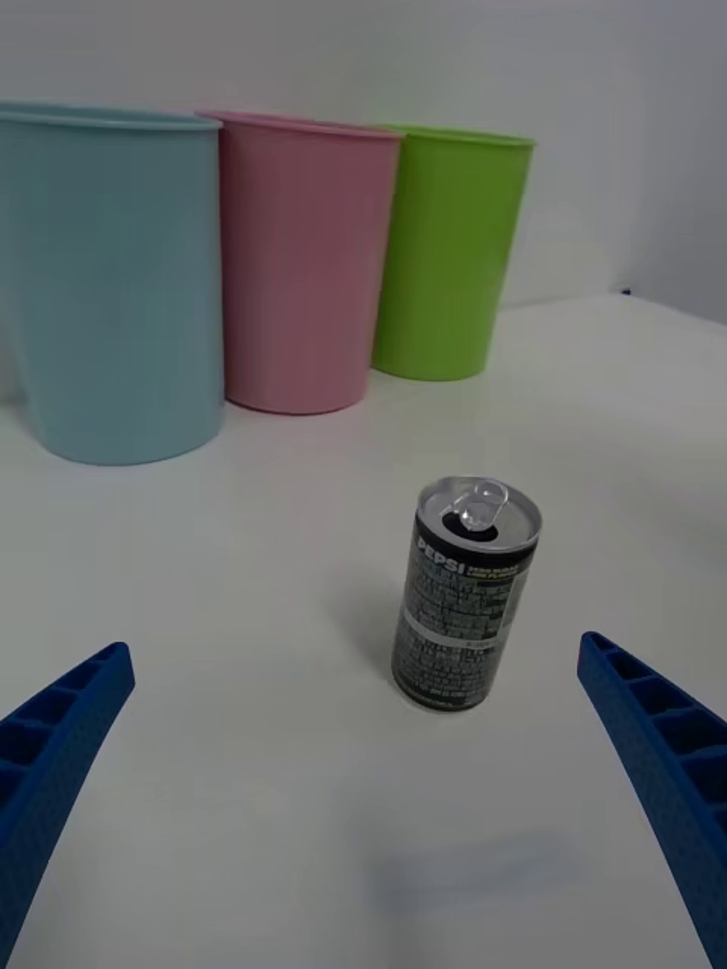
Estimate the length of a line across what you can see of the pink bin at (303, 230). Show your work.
True size ≈ 22.3 cm
Endpoints: (269, 411), (304, 121)
Size in the image = √((304 - 269)² + (411 - 121)²) = 292 px
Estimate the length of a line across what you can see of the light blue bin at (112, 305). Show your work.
True size ≈ 26.6 cm
Endpoints: (111, 109), (111, 464)
Size in the image = 464 - 109 = 355 px
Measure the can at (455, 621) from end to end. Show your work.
True size ≈ 11.0 cm
Endpoints: (436, 707), (487, 479)
Size in the image = √((487 - 436)² + (707 - 479)²) = 234 px
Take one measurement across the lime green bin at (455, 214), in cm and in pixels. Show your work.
True size ≈ 22.2 cm
Endpoints: (440, 379), (465, 132)
Size in the image = √((465 - 440)² + (379 - 132)²) = 248 px
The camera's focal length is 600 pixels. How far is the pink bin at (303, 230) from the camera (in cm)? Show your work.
Depth = focal length · true size / size in the image = 600 · 22.3 / 292 = 45.8 cm
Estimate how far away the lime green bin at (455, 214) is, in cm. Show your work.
Depth = focal length · true size / size in the image = 600 · 22.2 / 248 = 53.7 cm
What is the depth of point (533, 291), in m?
0.856
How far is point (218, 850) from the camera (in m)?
0.224
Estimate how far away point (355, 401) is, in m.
0.557
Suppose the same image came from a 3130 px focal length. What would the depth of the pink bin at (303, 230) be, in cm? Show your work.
Depth = focal length · true size / size in the image = 3130 · 22.3 / 292 = 239.0 cm
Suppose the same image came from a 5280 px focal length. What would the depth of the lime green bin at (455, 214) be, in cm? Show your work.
Depth = focal length · true size / size in the image = 5280 · 22.2 / 248 = 472.6 cm
